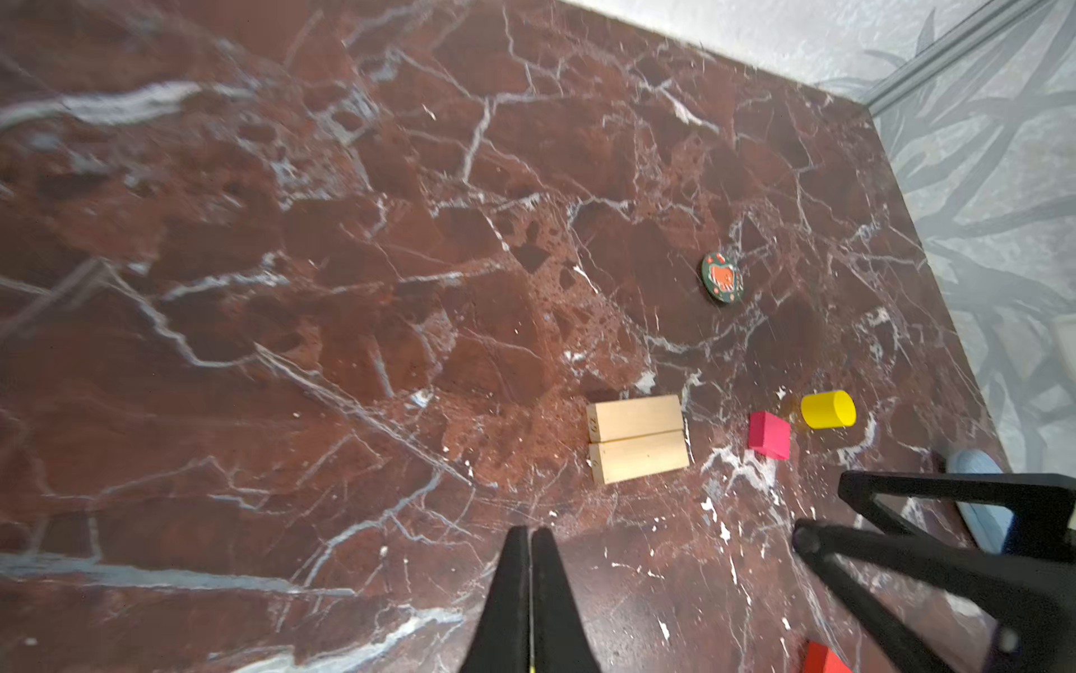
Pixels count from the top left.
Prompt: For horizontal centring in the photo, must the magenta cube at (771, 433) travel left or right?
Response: Left

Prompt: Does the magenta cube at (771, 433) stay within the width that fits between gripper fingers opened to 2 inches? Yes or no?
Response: Yes

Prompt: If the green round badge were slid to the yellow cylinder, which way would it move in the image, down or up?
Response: Down

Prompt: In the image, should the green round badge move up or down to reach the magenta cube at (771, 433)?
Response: Down

